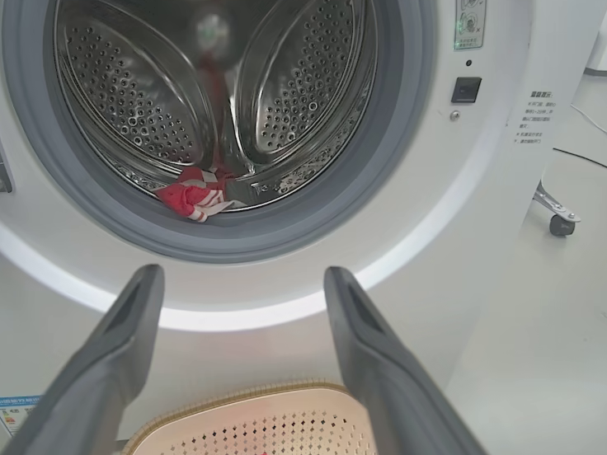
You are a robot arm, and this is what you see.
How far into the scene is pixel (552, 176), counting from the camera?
134.4 cm

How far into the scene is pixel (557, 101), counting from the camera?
33.6 cm

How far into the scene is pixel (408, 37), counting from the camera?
29.4 cm

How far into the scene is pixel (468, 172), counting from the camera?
36.7 cm

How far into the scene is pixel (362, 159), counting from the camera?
35.5 cm

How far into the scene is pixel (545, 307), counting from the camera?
81.4 cm

